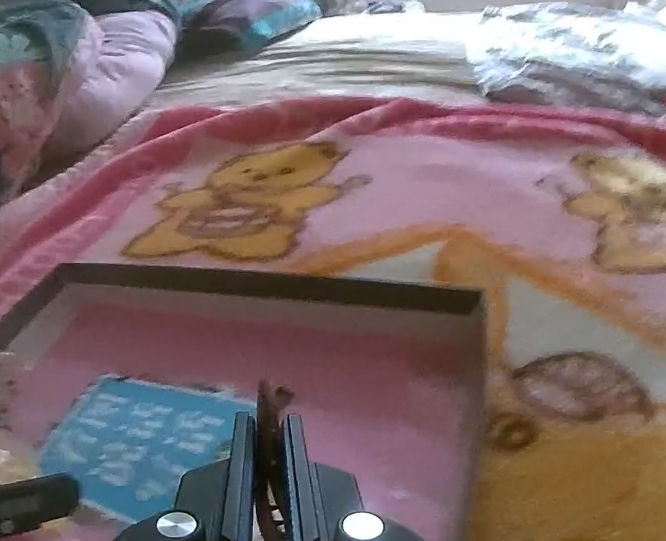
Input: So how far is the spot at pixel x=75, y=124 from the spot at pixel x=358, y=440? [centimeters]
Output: 60.7 centimeters
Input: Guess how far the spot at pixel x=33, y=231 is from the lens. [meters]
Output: 0.454 meters
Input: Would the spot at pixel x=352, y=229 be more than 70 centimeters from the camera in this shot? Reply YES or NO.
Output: NO
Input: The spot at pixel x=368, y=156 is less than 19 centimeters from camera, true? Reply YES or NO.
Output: NO
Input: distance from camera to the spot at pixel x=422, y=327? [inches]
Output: 10.3 inches
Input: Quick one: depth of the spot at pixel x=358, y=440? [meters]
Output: 0.221 meters
